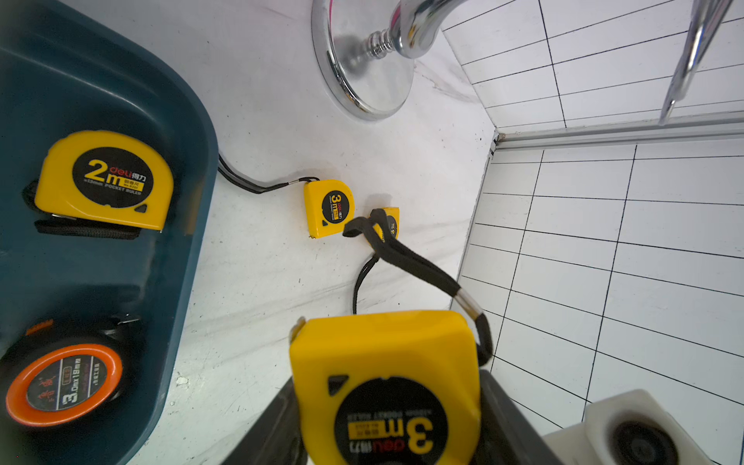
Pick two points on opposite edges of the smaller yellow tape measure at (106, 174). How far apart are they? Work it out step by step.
True size ≈ 5.2 cm
Edge pixels: (99, 220), (113, 132)
Size in pixels = √((113 - 99)² + (220 - 132)²) = 89 px
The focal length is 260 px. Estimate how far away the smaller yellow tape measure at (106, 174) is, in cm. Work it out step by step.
Distance from the camera = focal length · true size / size in pixels = 260 · 5.2 / 89 = 15.2 cm
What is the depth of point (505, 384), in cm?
54.4
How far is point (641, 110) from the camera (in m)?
0.485
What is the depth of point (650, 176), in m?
0.493
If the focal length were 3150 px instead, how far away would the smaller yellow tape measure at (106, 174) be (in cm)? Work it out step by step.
Distance from the camera = focal length · true size / size in pixels = 3150 · 5.2 / 89 = 184.0 cm
